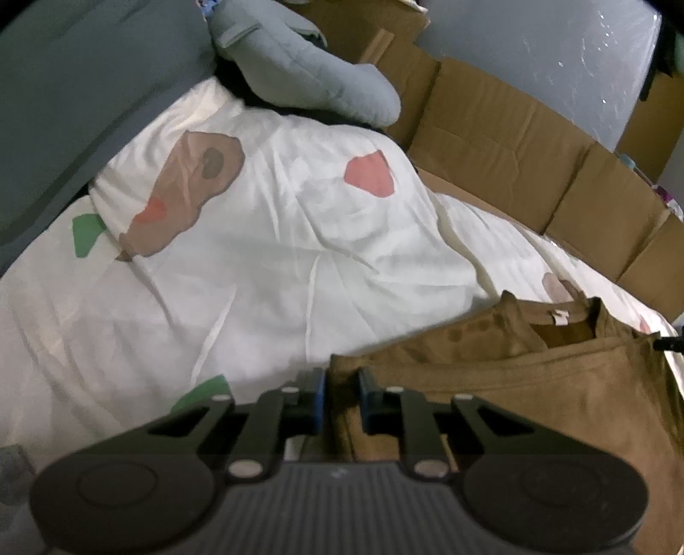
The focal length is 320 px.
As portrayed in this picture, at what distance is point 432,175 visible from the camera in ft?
1.702

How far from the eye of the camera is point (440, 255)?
0.295 metres

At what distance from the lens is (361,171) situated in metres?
0.292

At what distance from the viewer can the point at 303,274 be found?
0.729 feet

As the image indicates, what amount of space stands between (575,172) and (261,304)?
1.787 ft

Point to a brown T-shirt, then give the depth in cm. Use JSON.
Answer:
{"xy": [534, 384], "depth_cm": 20.9}

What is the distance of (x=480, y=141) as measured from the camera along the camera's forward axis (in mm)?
448

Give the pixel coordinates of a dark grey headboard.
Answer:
(65,107)

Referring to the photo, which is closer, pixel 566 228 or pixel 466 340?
pixel 466 340

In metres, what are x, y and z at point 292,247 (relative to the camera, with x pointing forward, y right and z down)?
(0.236, -0.035, -0.042)

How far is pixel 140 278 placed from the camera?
0.186 meters

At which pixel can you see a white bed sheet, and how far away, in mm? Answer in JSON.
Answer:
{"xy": [257, 255], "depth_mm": 223}

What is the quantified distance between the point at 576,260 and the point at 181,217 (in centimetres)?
56.7

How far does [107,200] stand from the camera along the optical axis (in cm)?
21.6

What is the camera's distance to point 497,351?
22.6 cm

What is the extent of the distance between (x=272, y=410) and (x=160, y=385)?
102mm

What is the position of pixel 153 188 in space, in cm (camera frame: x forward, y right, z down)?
(22.9, -16.1, -10.0)

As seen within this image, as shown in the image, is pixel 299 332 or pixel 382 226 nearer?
pixel 299 332

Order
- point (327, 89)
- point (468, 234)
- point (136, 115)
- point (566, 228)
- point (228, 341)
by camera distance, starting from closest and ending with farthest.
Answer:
point (228, 341)
point (136, 115)
point (327, 89)
point (468, 234)
point (566, 228)

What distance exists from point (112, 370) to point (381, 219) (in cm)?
24.7
